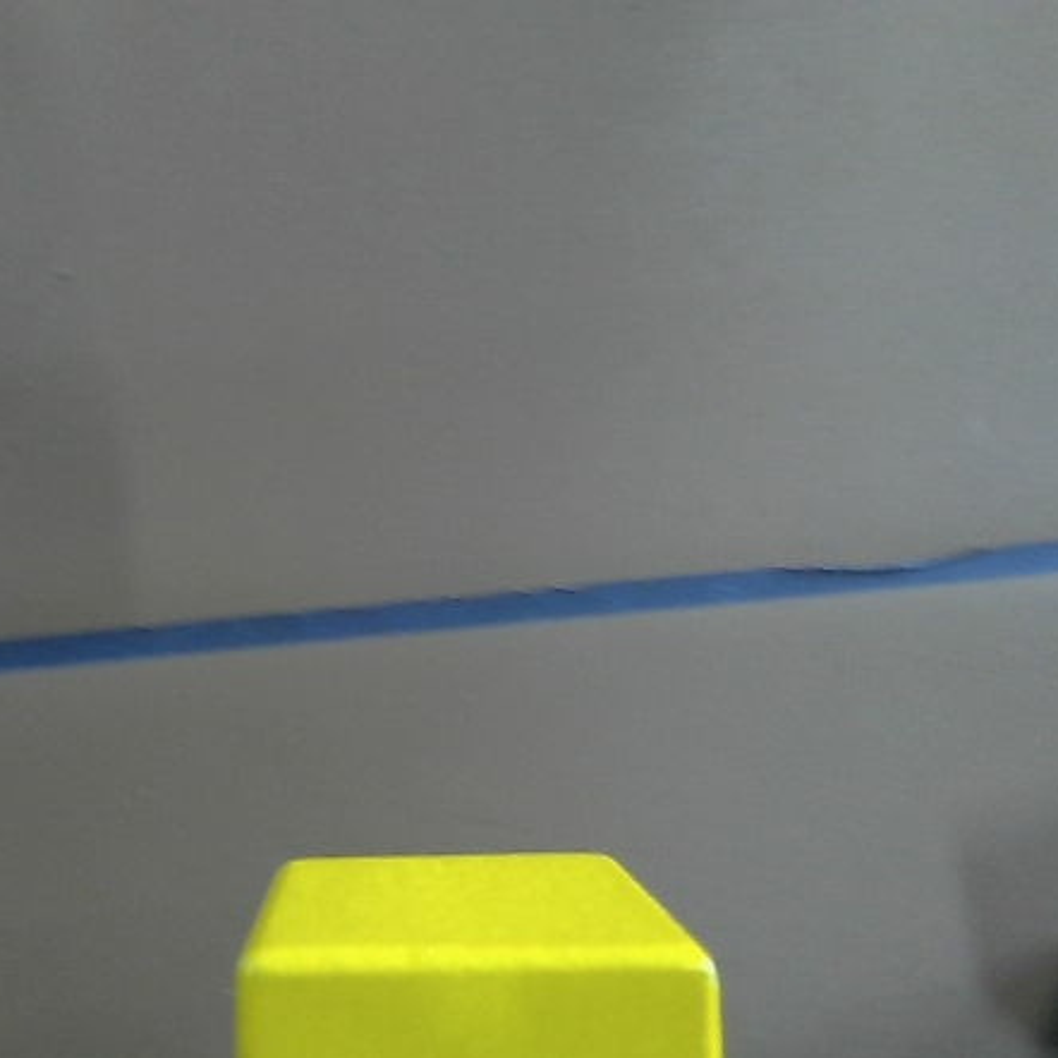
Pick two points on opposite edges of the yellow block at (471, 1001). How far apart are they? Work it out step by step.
Physical span ≈ 4.9 cm
Edges: (238, 1001), (716, 1001)
Span in the image = 716 - 238 = 478 px
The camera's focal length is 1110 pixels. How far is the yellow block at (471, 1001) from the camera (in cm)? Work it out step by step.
Depth = focal length * physical span / span in the image = 1110 * 4.9 / 478 = 11.4 cm
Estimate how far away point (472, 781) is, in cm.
32.9
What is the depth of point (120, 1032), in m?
0.324
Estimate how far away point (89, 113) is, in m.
0.324
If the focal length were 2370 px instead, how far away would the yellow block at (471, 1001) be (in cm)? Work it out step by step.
Depth = focal length * physical span / span in the image = 2370 * 4.9 / 478 = 24.3 cm
